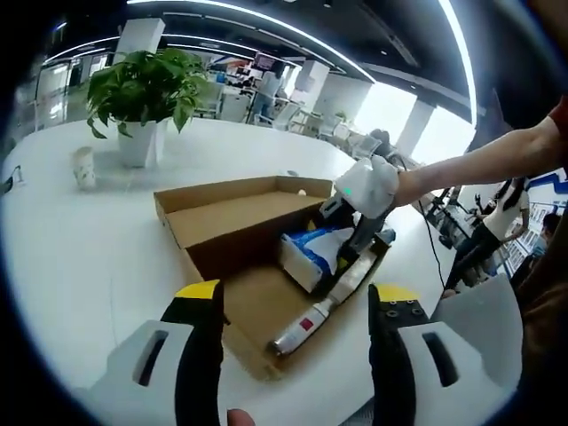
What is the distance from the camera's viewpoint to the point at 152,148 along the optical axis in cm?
35.9

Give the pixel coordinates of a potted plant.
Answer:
[146,93]

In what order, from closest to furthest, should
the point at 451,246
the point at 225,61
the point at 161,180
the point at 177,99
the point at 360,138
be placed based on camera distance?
the point at 177,99 < the point at 161,180 < the point at 451,246 < the point at 360,138 < the point at 225,61

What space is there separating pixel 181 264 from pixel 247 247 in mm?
108

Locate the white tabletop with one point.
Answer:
(80, 258)

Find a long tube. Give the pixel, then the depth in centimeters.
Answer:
[324, 306], 23.9 centimeters

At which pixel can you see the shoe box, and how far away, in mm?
(240, 231), 223 mm

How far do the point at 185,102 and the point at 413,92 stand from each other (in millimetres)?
6033

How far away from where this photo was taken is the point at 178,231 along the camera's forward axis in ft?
0.678

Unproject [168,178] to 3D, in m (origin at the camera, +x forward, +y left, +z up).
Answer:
(0.375, 0.296, 0.066)

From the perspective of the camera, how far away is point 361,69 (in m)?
4.332

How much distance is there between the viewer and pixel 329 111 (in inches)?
237.45

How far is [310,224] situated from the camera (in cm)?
33.5

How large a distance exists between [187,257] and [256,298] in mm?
124

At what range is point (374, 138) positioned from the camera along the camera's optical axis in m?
3.265

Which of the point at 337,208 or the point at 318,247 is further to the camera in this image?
the point at 337,208

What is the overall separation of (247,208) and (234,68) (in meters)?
6.645

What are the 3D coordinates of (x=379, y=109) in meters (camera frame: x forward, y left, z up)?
(4.825, -2.701, 3.000)

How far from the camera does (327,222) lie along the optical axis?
0.323m

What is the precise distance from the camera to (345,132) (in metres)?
3.838

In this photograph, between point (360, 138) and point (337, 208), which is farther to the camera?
point (360, 138)
